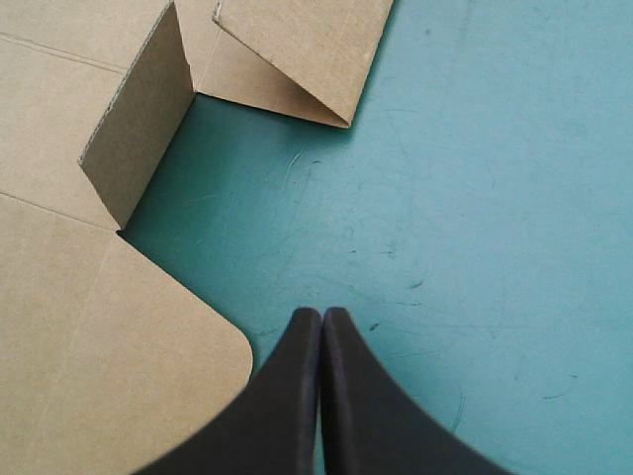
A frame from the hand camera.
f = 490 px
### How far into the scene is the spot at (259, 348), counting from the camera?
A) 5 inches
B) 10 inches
B

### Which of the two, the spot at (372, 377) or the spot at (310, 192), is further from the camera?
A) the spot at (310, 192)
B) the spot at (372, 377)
A

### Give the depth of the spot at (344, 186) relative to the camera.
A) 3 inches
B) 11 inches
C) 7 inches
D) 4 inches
B

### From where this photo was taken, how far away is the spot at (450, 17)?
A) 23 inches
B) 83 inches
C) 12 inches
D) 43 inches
C

